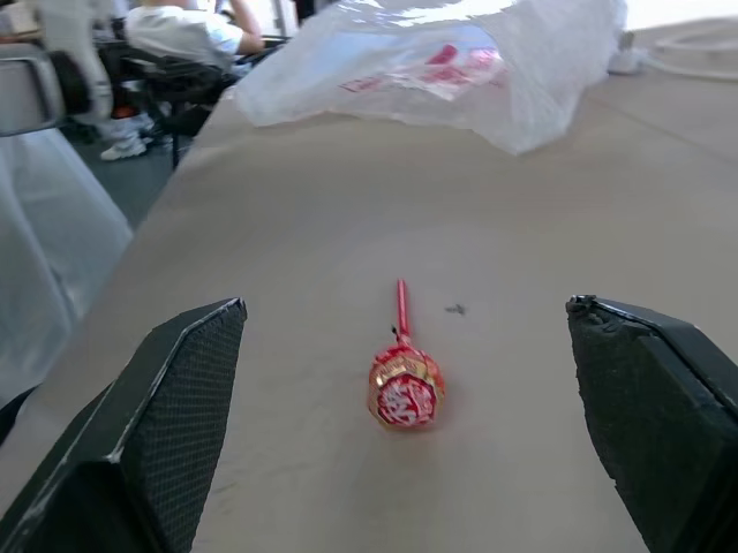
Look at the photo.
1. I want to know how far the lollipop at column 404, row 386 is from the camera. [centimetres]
Approximately 14.7 centimetres.
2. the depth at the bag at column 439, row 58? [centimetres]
Estimated at 46.6 centimetres.
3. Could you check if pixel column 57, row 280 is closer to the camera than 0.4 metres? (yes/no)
no
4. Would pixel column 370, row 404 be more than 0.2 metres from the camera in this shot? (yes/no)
no
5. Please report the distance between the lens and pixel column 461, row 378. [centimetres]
Pixel column 461, row 378 sits about 16.1 centimetres away.
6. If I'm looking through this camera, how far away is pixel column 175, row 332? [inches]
It's roughly 3.0 inches from the lens.
